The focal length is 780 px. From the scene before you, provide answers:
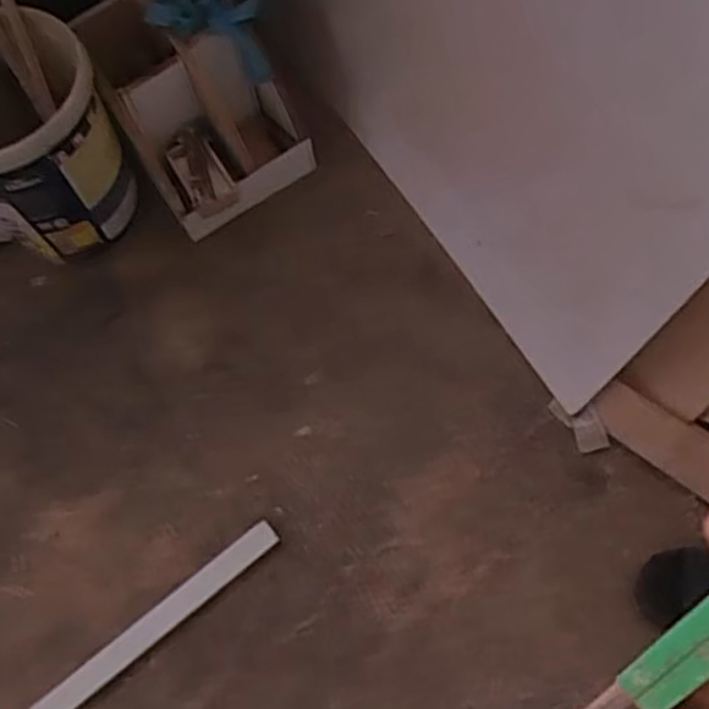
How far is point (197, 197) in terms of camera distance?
53.03 inches

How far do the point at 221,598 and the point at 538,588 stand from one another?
0.480m

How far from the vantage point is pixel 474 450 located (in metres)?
1.268

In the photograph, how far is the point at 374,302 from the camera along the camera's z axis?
1.370 meters

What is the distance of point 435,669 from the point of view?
45.75 inches

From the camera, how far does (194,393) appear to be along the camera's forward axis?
134.1 cm

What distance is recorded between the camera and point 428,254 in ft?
4.582

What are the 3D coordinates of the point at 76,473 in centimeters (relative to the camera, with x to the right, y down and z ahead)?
(-47.0, 20.1, 129.8)

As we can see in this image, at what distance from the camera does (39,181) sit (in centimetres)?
122.6

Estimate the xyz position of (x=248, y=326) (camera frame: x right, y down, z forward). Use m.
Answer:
(-0.186, -0.049, 1.357)

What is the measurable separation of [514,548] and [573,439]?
0.646ft

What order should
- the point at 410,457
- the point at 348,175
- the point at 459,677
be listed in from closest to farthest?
the point at 459,677
the point at 410,457
the point at 348,175

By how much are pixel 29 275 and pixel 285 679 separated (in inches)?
32.96

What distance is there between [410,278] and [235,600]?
0.616 metres

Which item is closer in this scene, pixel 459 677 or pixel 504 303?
pixel 459 677

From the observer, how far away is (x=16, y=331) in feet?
4.515

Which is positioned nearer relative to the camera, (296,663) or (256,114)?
(296,663)

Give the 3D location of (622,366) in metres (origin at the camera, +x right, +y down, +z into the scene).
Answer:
(0.385, 0.016, 1.133)

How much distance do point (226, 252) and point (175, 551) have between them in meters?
0.557

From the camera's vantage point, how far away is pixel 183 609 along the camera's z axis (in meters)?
1.182

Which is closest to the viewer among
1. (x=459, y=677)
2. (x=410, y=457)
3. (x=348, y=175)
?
(x=459, y=677)

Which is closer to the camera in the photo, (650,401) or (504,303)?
(650,401)

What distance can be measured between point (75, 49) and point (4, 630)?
36.65 inches
